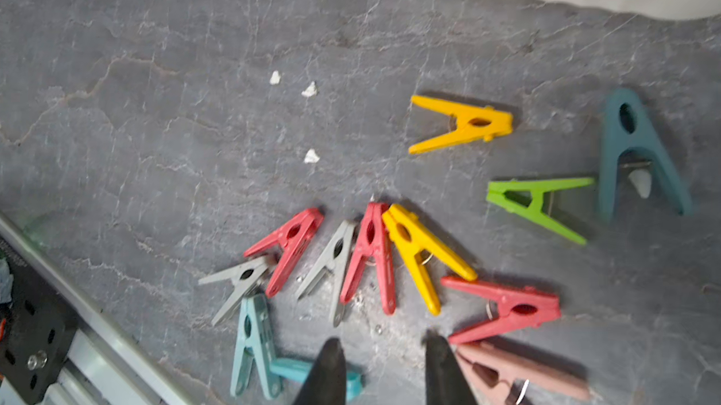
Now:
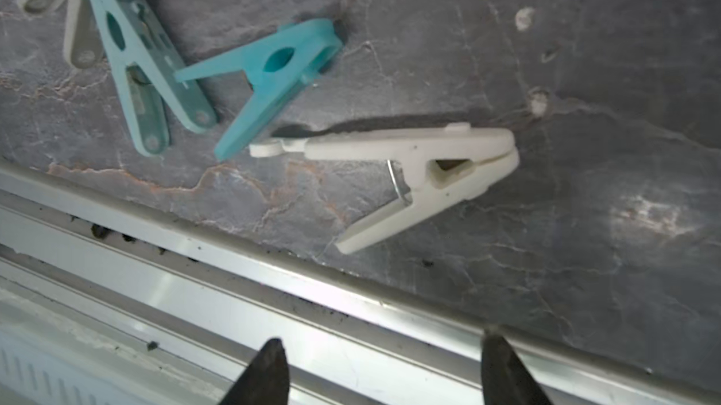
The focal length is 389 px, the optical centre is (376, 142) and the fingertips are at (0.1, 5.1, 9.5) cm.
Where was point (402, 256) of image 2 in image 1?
out of view
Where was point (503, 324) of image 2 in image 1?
out of view
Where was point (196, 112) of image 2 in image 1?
[272, 386]
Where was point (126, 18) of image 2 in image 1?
[256, 322]
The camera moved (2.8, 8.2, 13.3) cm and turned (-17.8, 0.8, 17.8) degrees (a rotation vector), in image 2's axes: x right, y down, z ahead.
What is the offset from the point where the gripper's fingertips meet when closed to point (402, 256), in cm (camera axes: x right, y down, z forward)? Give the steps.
Same point in image 1: out of view, so can't triangulate
Depth: about 12.5 cm
Right of the camera: about 0.8 cm
Down from the camera: about 3.4 cm
Offset = (right, down, depth) - fingertips = (0.8, 3.4, 12.5) - (0.1, 5.1, 9.5) = (0.7, -1.7, 3.0) cm
Is that point where the fingertips would close? no
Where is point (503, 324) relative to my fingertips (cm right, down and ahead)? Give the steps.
Same point in image 1: out of view, so can't triangulate
Depth: about 11.9 cm
Right of the camera: about 3.9 cm
Down from the camera: about 5.2 cm
Offset = (right, down, depth) - fingertips = (3.9, 5.2, 11.9) - (0.1, 5.1, 9.5) = (3.8, 0.1, 2.4) cm
Is that point where the fingertips would close? no
